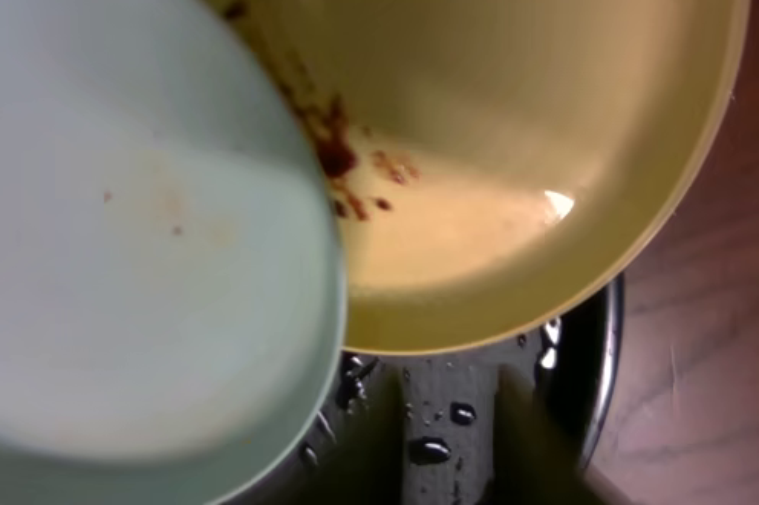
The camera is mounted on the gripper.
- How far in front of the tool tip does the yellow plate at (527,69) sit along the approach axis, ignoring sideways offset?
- 0.070 meters.
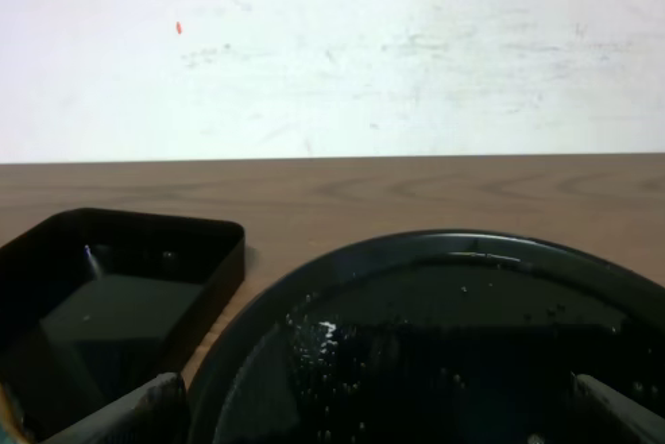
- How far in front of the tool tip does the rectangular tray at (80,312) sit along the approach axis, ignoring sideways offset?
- 0.220 meters.
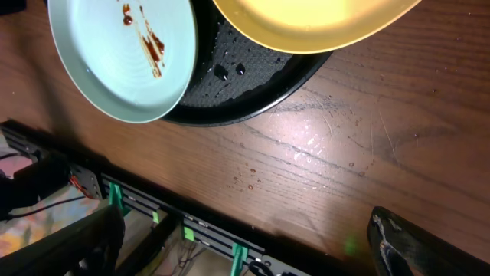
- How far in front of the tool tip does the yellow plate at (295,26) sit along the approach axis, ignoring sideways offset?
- 0.134 meters.
